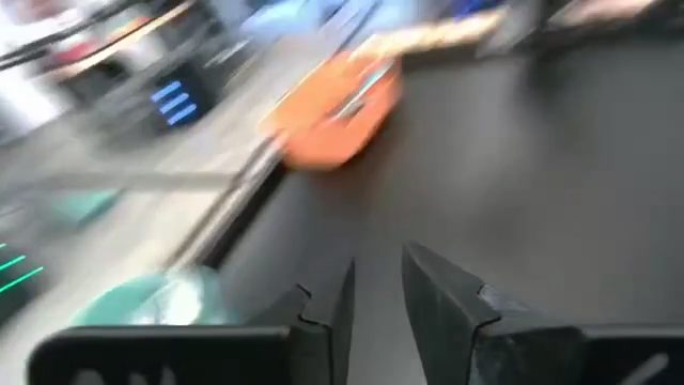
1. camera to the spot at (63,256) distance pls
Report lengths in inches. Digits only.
89.1
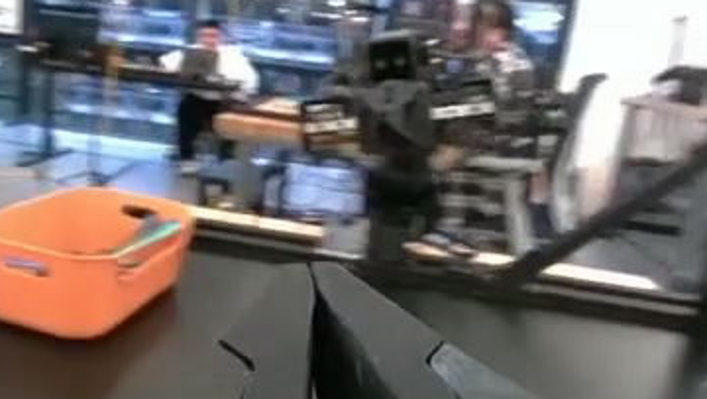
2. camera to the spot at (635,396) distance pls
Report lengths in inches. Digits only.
23.2
